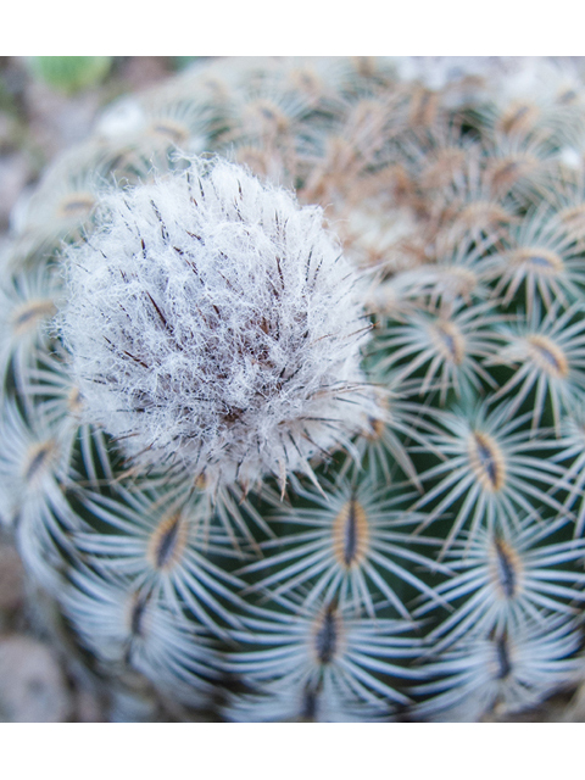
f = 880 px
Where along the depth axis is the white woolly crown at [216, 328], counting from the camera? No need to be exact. 49 millimeters
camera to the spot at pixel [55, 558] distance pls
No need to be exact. 64 millimeters
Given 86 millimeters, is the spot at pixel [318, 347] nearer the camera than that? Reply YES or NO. YES
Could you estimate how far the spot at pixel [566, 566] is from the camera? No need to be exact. 60 millimeters
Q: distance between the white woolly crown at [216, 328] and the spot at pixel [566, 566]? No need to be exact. 29 millimeters
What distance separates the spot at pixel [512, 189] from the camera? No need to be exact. 68 millimeters
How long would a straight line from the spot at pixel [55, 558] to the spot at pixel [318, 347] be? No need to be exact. 27 millimeters
